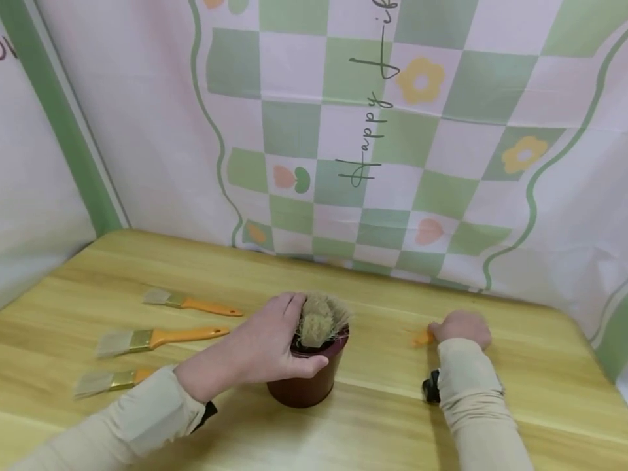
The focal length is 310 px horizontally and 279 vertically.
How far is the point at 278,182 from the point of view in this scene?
530mm

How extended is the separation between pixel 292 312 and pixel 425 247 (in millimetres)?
314

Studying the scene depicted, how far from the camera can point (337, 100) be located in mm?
440

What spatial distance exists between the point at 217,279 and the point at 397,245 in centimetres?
35.6

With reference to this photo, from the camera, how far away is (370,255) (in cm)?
60.7

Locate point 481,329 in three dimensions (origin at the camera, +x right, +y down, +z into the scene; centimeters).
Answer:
(25.2, 15.7, 46.2)

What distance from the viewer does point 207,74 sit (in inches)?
17.29

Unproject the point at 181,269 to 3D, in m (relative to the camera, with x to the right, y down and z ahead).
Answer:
(-0.266, 0.076, 0.637)

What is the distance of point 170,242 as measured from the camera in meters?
0.710

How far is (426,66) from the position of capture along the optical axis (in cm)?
38.2

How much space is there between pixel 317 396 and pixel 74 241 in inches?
22.31

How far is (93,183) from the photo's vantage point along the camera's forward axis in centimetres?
63.2

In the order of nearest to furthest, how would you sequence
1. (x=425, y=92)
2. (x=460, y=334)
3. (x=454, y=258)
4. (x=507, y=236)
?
1. (x=425, y=92)
2. (x=460, y=334)
3. (x=507, y=236)
4. (x=454, y=258)

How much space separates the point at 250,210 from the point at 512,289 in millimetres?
541

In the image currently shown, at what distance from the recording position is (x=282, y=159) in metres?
0.496

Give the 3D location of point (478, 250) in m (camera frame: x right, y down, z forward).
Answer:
(0.291, 0.029, 0.546)

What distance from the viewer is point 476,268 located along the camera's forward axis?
22.79 inches

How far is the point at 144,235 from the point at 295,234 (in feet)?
1.176

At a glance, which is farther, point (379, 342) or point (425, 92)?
point (379, 342)

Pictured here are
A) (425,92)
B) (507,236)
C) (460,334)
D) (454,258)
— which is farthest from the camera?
(454,258)

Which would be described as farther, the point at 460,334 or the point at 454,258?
the point at 454,258

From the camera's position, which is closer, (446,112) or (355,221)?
(446,112)

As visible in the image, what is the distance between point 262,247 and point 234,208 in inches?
4.53
